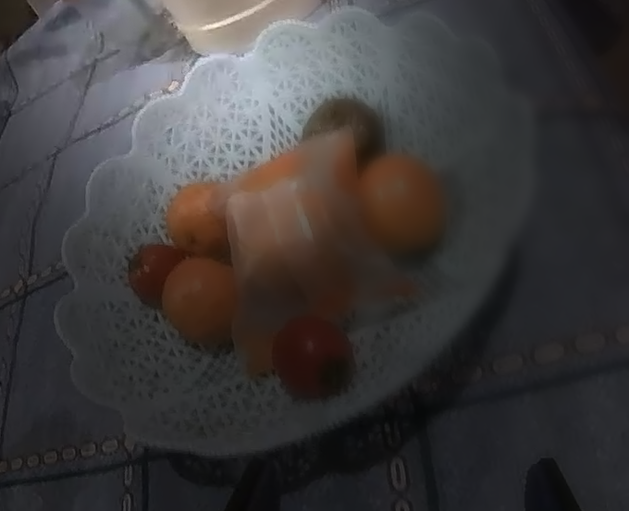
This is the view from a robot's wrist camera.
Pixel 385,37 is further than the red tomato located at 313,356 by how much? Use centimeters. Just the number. 6.1
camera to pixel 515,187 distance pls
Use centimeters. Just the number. 18.4
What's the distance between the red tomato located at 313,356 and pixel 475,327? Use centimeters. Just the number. 6.4
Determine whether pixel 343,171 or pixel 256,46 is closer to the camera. pixel 343,171
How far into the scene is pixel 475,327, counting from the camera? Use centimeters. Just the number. 21.1
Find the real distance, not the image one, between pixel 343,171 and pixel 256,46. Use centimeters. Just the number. 11.0
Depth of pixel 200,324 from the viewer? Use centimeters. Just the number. 23.2
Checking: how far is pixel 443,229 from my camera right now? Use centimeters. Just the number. 22.9
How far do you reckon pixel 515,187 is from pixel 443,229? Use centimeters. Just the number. 4.9
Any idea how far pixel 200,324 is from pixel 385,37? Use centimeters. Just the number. 15.7
